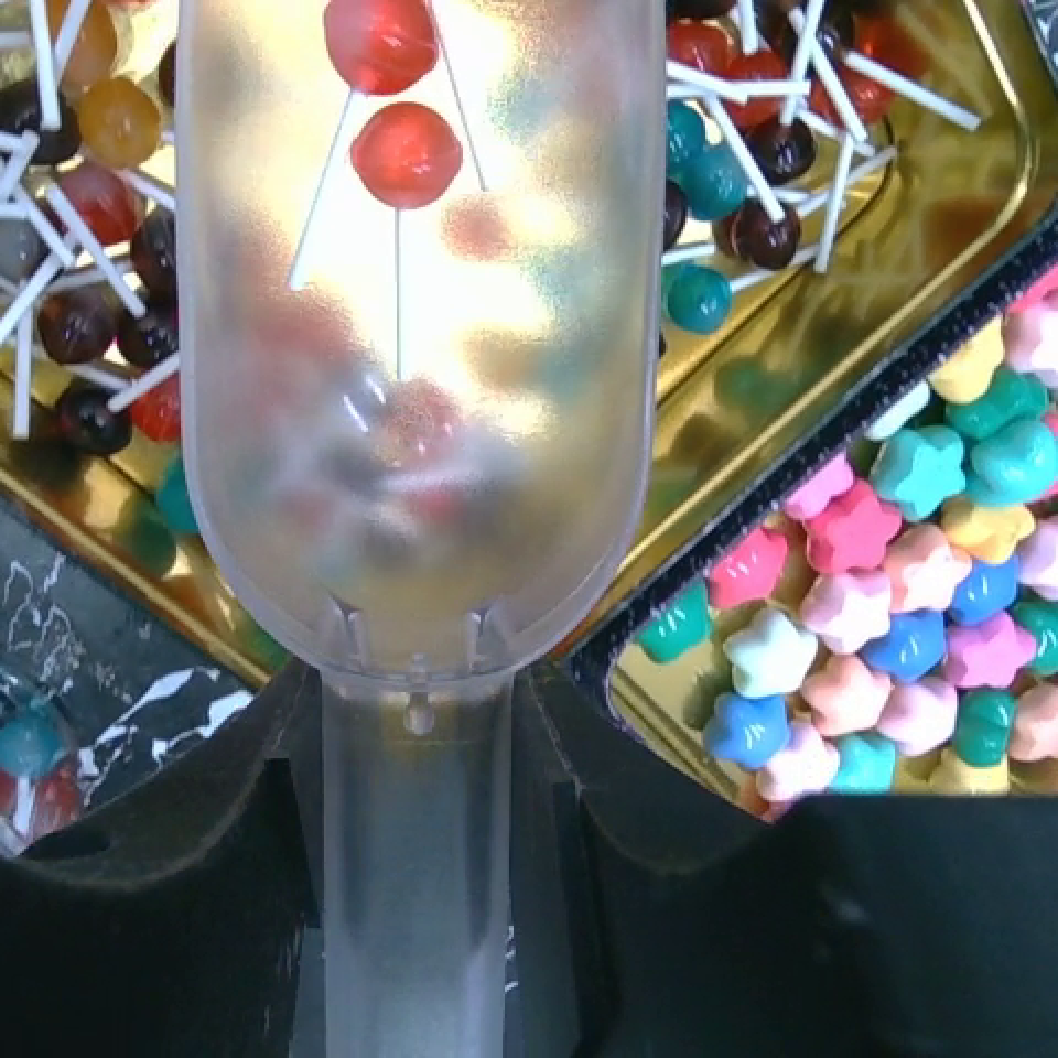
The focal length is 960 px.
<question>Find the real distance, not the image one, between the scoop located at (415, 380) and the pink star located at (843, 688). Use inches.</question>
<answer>roughly 7.3 inches</answer>
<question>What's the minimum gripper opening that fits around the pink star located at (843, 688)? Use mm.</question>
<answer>Just about 21 millimeters.</answer>
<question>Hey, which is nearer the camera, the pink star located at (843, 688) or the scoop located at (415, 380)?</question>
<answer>The scoop is closer to the camera.</answer>
